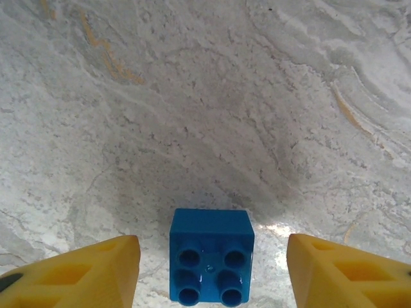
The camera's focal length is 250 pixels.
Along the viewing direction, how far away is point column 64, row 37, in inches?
3.7 inches

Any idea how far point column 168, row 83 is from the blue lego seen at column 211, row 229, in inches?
2.3 inches

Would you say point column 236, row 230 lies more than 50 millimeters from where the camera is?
Yes

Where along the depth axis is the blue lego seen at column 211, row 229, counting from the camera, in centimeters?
9.5 centimeters

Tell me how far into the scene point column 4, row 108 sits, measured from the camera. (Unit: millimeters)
99 millimeters

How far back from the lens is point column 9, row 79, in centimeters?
9.7 centimeters

